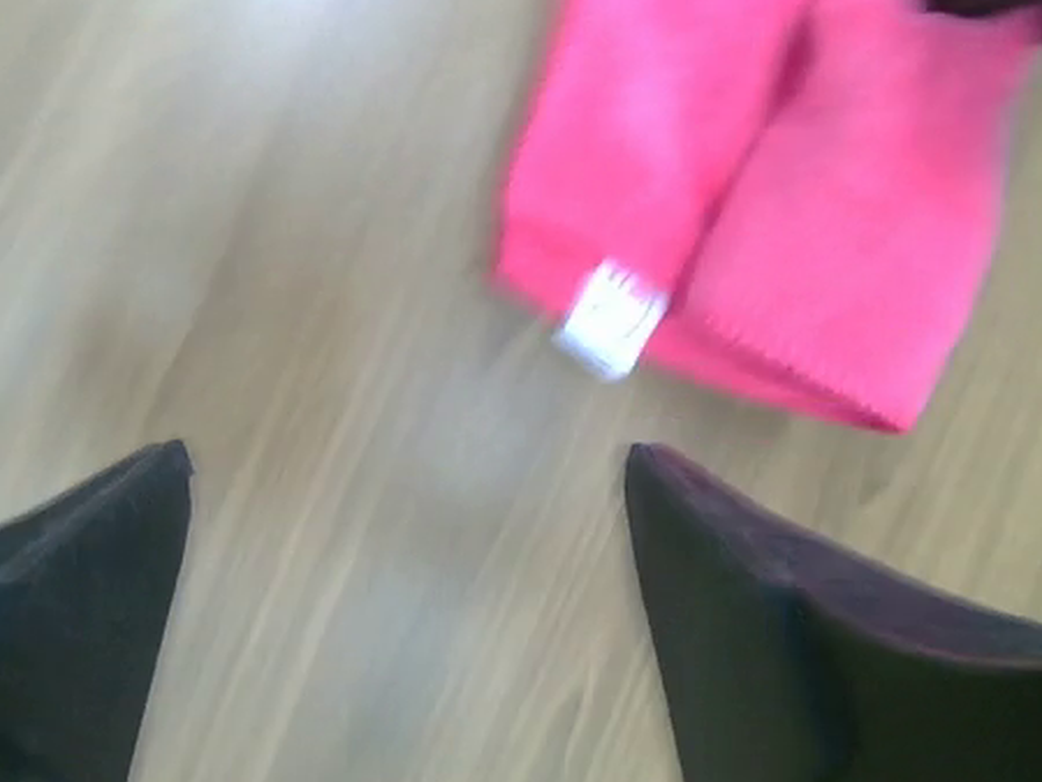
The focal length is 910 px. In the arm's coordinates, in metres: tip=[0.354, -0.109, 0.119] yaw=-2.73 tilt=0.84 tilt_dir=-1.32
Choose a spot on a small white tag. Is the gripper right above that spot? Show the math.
Small white tag: pixel (617, 311)
Going straight down, the gripper lands at: (355, 395)
Offset right in the picture ≈ 0.076 m
Offset up in the picture ≈ 0.024 m
Picture right, in the arm's axes = (cos(yaw), sin(yaw)) = (cos(-2.73), sin(-2.73)) = (-0.916, -0.400)
Picture up, in the arm's axes = (-sin(yaw), cos(yaw)) = (0.400, -0.916)
Move = offset right × picture right + offset up × picture up = 0.076 × (-0.916, -0.400) + 0.024 × (0.400, -0.916) = (-0.060, -0.052) m
Target = tip + move = (0.354, -0.109) + (-0.060, -0.052) = (0.294, -0.161) m
Distance to move = √((-0.060)² + (-0.052)²) = 0.079 m
Lined up (within 0.02 m)? 0.079 ≥ 0.02, so no
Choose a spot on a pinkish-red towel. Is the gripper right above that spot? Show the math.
Pinkish-red towel: pixel (762, 137)
Going straight down, the gripper lands at: (355, 395)
Offset right in the picture ≈ 0.114 m
Offset up in the picture ≈ 0.072 m
Picture right, in the arm's axes = (cos(yaw), sin(yaw)) = (cos(-2.73), sin(-2.73)) = (-0.916, -0.400)
Picture up, in the arm's axes = (-sin(yaw), cos(yaw)) = (0.400, -0.916)
Move = offset right × picture right + offset up × picture up = 0.114 × (-0.916, -0.400) + 0.072 × (0.400, -0.916) = (-0.076, -0.112) m
Target = tip + move = (0.354, -0.109) + (-0.076, -0.112) = (0.278, -0.221) m
Distance to move = √((-0.076)² + (-0.112)²) = 0.135 m
Lined up (within 0.02 m)? 0.135 ≥ 0.02, so no
